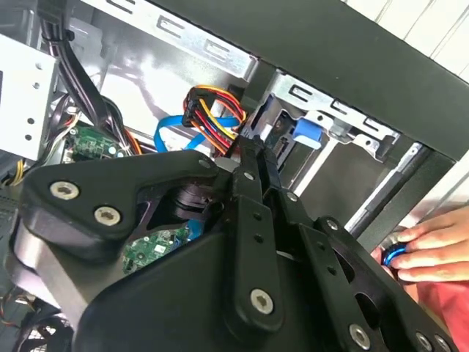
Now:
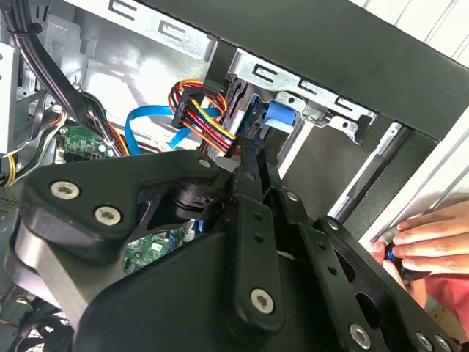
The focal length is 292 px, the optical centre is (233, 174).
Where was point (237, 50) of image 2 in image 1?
[276, 71]
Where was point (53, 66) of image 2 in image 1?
[82, 72]
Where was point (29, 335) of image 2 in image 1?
[30, 336]
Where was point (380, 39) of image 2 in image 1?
[411, 66]
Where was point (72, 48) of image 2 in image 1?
[93, 52]
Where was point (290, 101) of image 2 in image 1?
[319, 119]
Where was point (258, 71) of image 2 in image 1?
[294, 91]
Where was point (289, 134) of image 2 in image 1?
[314, 149]
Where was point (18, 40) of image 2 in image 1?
[52, 48]
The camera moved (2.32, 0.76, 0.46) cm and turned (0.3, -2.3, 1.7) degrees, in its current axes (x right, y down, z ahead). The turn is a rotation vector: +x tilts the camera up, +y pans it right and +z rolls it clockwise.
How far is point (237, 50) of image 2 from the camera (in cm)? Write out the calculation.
Same point in image 1: (276, 71)
Lens distortion: small
Corrected for the turn = (276, 71) rotated by (-0.3, 2.3, -1.7) degrees = (285, 71)
Shift in x = 285 - 237 = 48 px
Pixels from centre = 285 - 233 = 52 px
Depth = (focal length * move right - pixels from centre * move ahead) / shift = (292 * 2.32 - 52 * 0.46) / 48 = (677.44 - 23.92) / 48 = 653.52 / 48 = 13.6 cm
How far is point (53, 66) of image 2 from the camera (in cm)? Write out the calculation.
Same point in image 1: (82, 72)
Lens distortion: small
Corrected for the turn = (82, 72) rotated by (-0.3, 2.3, -1.7) degrees = (94, 80)
Shift in x = 94 - 53 = 41 px
Pixels from centre = 94 - 233 = -139 px
Depth = (focal length * move right - pixels from centre * move ahead) / shift = (292 * 2.32 - (-139) * 0.46) / 41 = (677.44 - (-63.94)) / 41 = 741.38 / 41 = 18.1 cm
